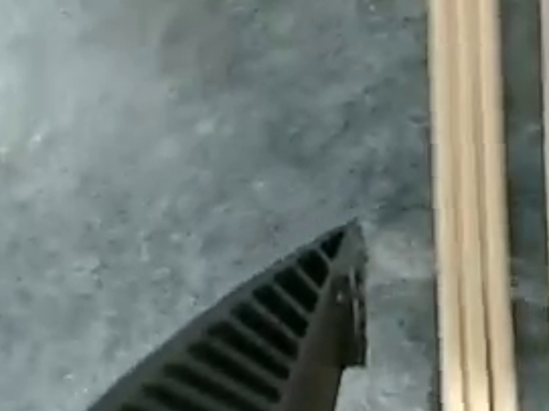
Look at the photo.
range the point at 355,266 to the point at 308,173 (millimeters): 97
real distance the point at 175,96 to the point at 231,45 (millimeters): 19
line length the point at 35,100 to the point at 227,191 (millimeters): 54
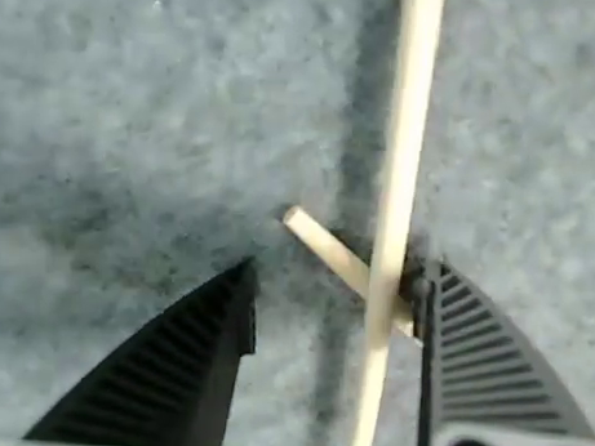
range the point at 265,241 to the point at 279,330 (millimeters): 23
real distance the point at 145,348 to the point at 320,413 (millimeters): 54
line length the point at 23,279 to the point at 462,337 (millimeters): 82
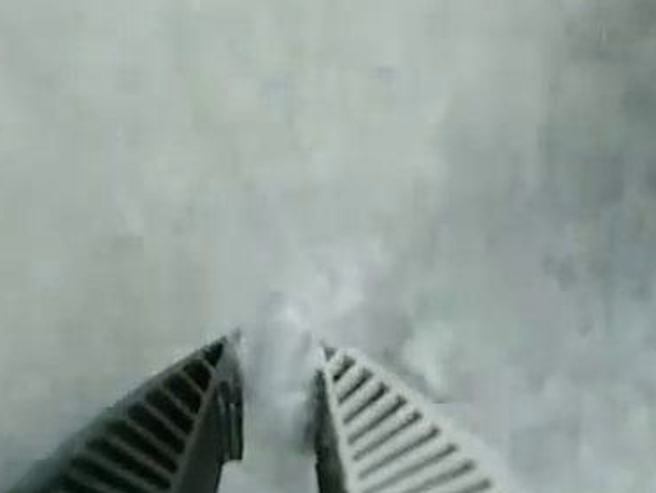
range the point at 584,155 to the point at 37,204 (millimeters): 176
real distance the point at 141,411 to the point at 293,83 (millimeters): 183
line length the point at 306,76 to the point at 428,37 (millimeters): 44
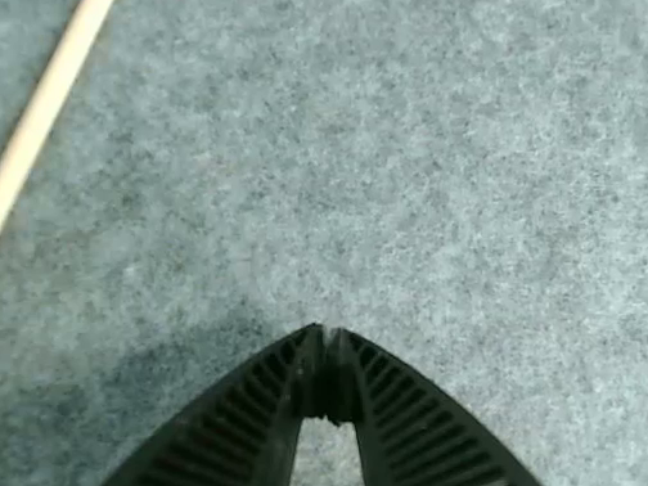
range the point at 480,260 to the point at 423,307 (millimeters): 20
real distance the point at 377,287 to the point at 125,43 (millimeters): 85
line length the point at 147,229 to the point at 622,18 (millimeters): 150
